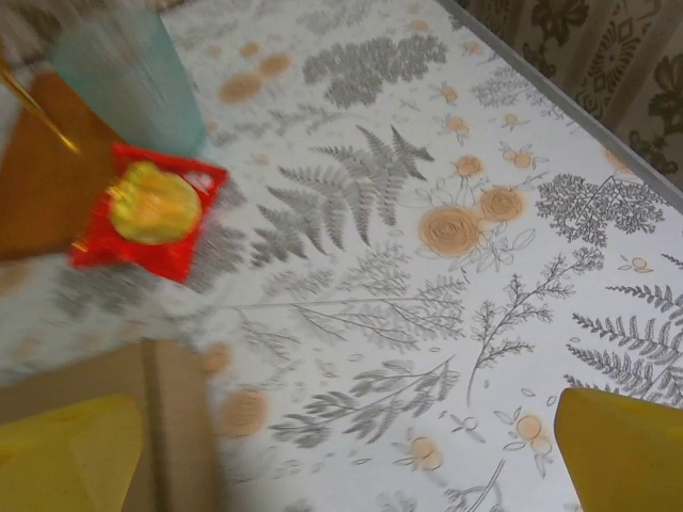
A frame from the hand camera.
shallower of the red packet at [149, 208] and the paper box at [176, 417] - The paper box
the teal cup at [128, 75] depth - 0.262m
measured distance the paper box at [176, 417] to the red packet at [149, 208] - 0.153m
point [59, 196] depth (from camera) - 0.322m
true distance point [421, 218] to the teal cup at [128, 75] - 0.212m
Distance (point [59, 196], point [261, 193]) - 0.160m
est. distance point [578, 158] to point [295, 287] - 0.222m
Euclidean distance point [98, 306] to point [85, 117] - 0.182m
